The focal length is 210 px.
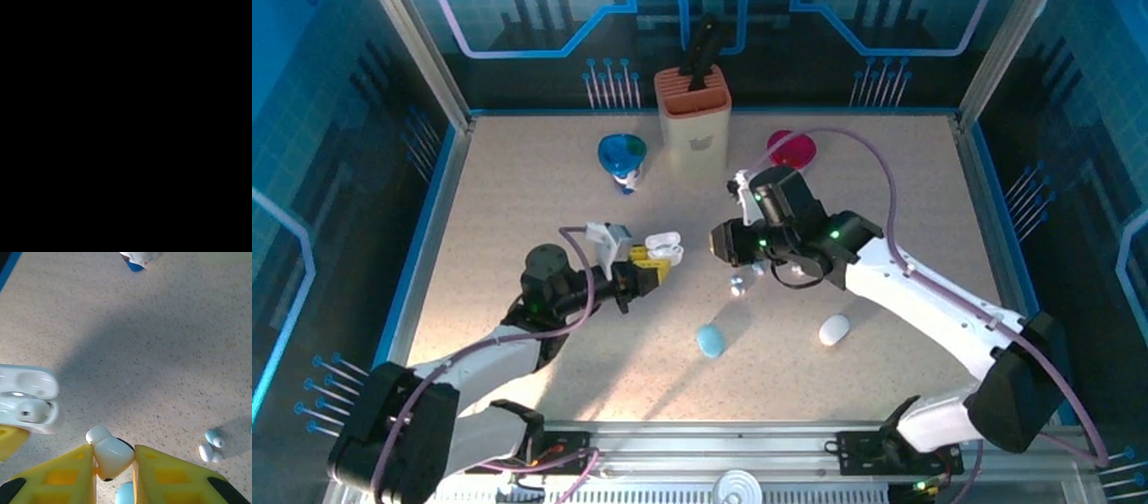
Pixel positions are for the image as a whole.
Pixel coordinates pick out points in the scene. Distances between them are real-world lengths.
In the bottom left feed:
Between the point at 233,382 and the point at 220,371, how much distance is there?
22 mm

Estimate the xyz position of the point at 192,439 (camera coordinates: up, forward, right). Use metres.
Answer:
(-0.080, 0.274, 0.087)

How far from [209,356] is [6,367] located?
256mm

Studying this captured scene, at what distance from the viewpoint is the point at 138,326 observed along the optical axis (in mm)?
349

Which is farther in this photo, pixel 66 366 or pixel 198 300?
pixel 66 366

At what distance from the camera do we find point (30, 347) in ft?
1.42

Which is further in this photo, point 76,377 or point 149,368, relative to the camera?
point 76,377

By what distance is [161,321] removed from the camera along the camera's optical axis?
1.102 ft

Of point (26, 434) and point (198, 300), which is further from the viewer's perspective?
point (198, 300)

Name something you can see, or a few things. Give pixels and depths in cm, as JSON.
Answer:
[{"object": "earbud", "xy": [112, 455], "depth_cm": 8.1}]

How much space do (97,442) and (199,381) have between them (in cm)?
23.6

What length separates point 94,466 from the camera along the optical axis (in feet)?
0.25

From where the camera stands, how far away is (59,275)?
461mm

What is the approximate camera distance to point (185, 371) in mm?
302

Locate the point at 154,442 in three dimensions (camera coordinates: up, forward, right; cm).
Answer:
(-9.1, 28.9, 4.0)

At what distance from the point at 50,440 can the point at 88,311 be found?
0.25m

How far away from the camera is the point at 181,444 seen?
277 millimetres

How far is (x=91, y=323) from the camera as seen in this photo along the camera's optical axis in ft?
1.27
